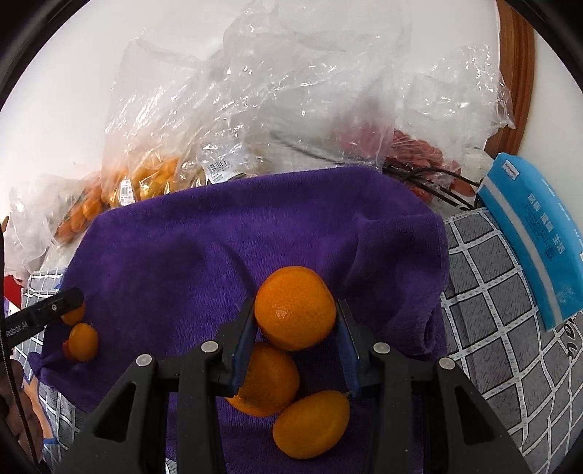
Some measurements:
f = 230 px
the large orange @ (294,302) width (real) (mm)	36
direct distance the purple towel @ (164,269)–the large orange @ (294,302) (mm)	142
